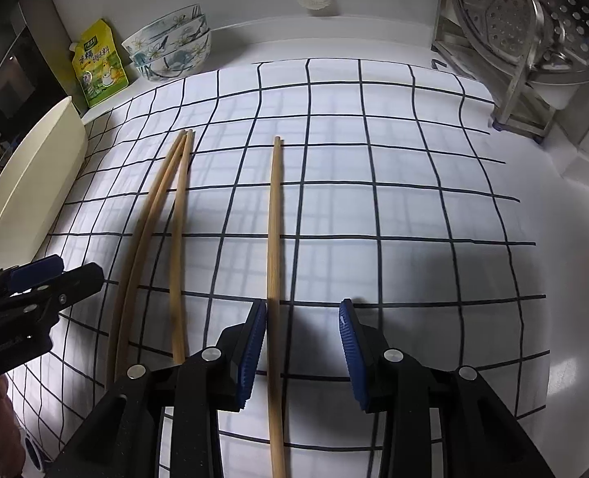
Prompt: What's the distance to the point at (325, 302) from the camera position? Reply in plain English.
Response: Looking through the camera, the point at (325, 302) is about 12.9 centimeters away.

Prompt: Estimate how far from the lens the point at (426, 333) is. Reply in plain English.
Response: The point at (426, 333) is at a depth of 11.3 centimeters.

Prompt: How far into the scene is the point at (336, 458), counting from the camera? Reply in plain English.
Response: The distance from the camera to the point at (336, 458) is 9.0 centimeters.

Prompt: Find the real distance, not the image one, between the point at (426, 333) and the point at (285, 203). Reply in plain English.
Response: The segment joining the point at (426, 333) and the point at (285, 203) has a length of 11.5 centimeters.

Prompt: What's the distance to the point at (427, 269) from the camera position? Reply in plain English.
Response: The point at (427, 269) has a depth from the camera of 12.9 centimeters.

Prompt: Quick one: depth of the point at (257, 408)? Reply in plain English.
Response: The range from the camera to the point at (257, 408) is 10.8 centimeters.

